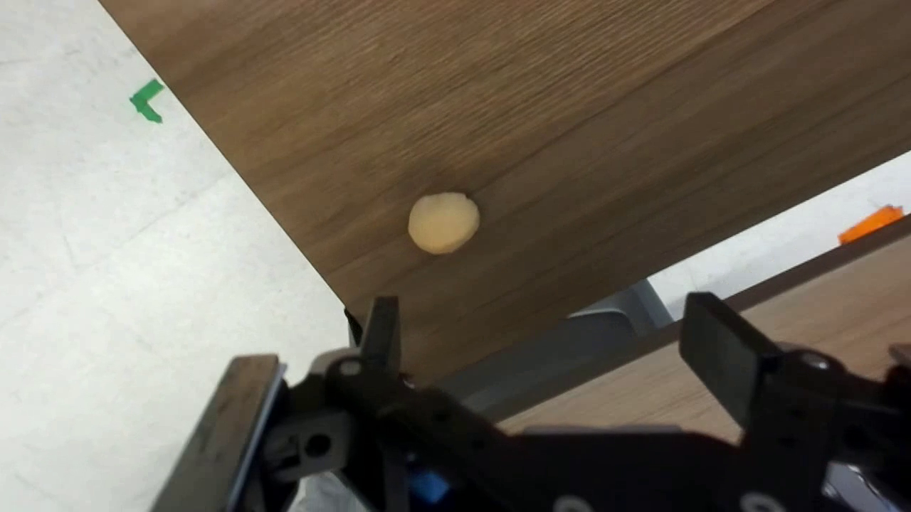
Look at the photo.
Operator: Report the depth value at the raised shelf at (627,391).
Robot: approximately 12.6 inches
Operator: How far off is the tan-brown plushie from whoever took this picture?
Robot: approximately 14.3 inches
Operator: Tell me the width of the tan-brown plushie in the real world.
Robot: approximately 2.1 inches
